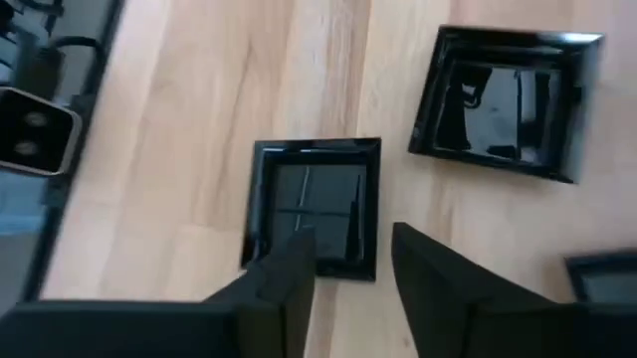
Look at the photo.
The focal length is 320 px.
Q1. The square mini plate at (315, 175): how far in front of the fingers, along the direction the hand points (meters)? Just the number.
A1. 0.052

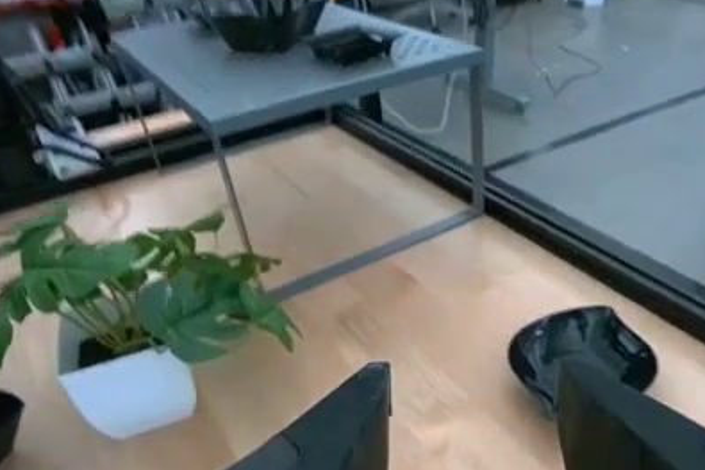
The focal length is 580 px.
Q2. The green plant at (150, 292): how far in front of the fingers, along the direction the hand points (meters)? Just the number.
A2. 0.190

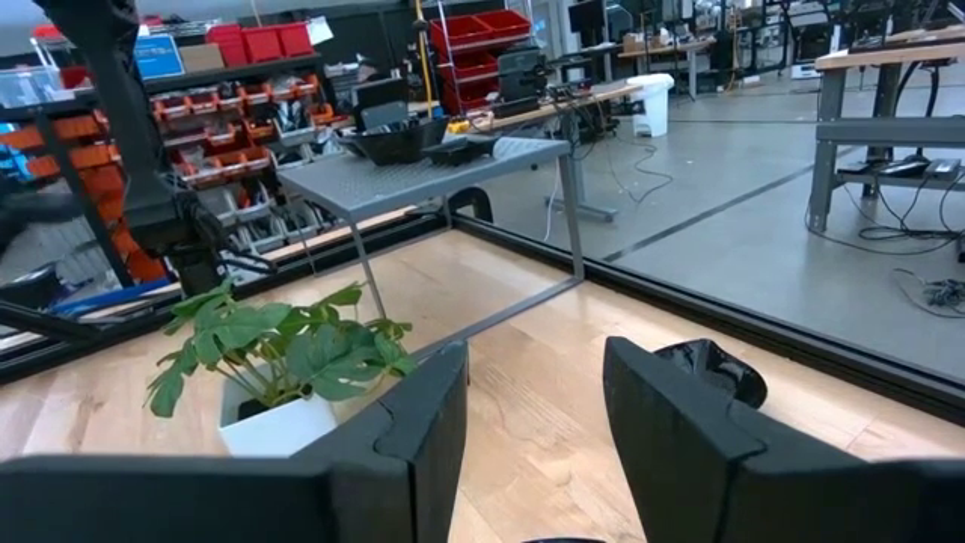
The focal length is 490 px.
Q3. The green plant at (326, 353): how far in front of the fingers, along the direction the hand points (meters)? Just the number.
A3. 0.169

